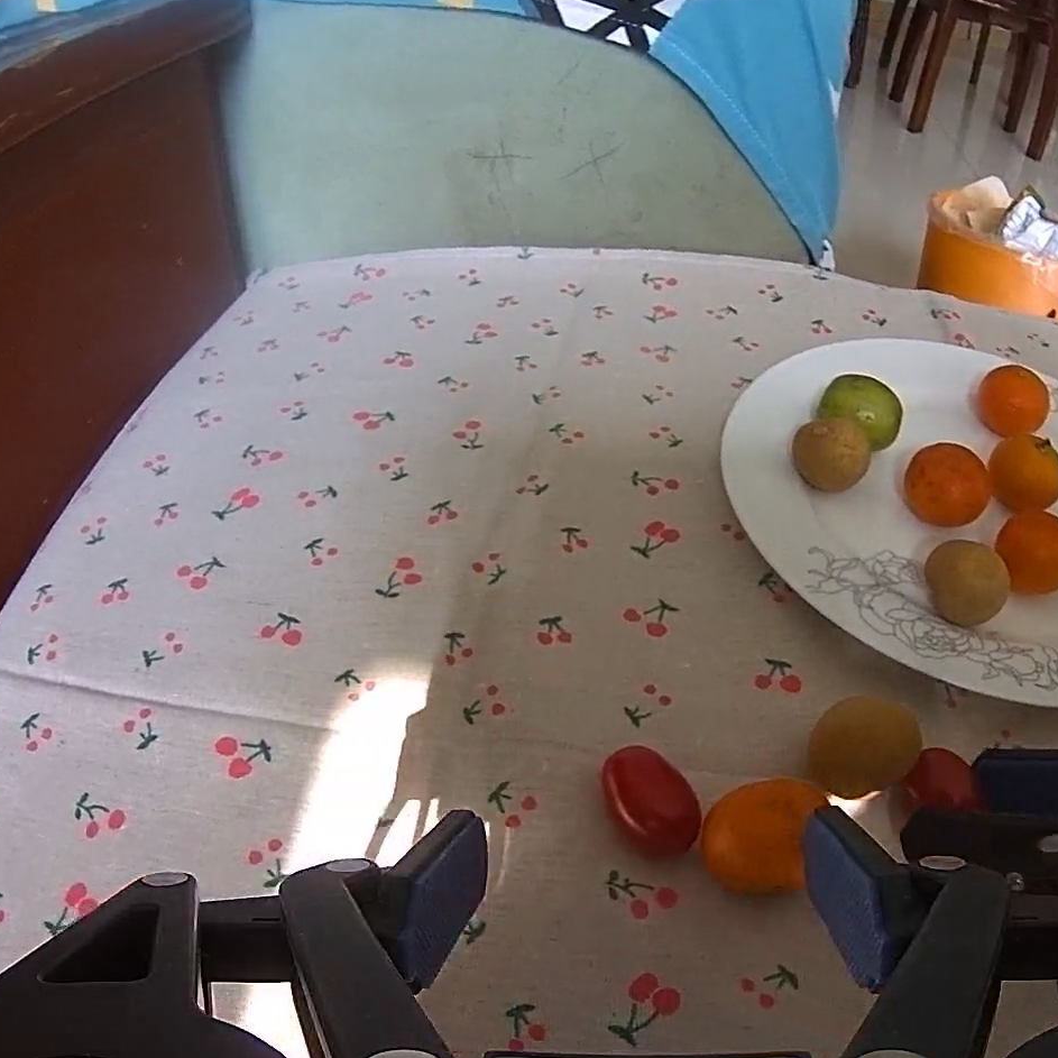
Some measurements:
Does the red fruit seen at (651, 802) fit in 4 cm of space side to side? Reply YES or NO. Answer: YES
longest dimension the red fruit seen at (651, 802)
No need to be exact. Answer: 3 cm
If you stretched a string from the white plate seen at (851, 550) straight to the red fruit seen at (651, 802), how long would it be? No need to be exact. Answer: 12 cm
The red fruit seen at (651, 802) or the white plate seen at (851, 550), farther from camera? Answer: the white plate
